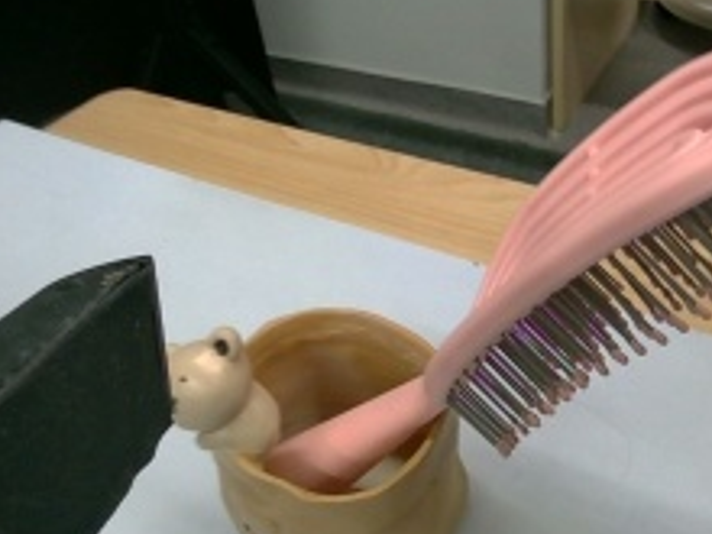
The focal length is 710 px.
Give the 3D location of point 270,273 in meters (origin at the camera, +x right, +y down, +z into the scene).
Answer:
(-0.044, 0.003, 0.382)

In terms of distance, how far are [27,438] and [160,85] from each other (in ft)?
5.348

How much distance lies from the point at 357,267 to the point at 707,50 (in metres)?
1.638

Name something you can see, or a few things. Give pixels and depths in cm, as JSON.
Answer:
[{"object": "pink plastic hairbrush", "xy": [665, 241], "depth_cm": 12.1}]

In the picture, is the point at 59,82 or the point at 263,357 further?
the point at 59,82

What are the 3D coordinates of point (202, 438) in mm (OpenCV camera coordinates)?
(-43, 49, 211)

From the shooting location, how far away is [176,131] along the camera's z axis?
0.554 meters

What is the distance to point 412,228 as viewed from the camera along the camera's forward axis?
42.1 centimetres

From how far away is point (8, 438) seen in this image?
2.62 inches

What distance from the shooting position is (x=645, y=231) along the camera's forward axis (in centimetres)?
11.6

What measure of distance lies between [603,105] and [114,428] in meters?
1.629

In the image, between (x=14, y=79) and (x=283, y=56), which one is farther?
(x=283, y=56)

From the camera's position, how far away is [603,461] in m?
0.267

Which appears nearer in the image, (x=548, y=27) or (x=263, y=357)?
(x=263, y=357)

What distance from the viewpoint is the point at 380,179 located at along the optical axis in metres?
0.464

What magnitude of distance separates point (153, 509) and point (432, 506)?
12.6 centimetres

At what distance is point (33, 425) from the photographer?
70 millimetres

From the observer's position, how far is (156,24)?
152.8 cm
